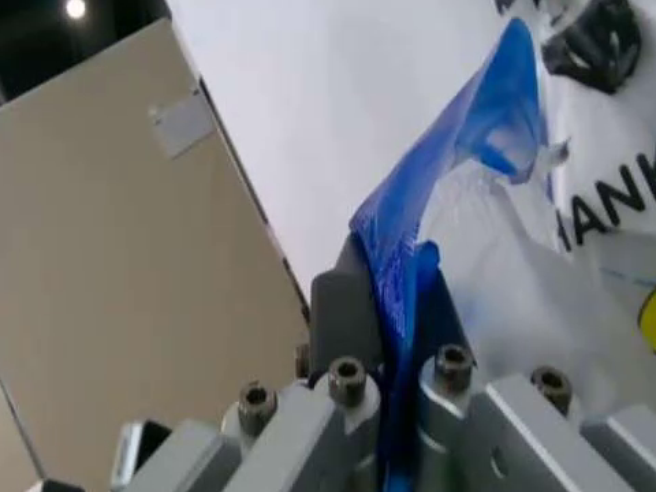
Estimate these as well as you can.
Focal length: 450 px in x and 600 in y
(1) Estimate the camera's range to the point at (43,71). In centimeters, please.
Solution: It's 429.9 centimeters away.
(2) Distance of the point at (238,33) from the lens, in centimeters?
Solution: 83.8 centimeters, roughly.
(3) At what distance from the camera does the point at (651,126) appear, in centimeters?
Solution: Somewhere near 32.5 centimeters.
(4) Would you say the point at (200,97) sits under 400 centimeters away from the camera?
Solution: Yes.
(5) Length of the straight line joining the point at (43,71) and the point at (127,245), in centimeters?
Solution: That's roughly 304.3 centimeters.
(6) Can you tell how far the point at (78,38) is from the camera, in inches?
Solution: About 171.3 inches.
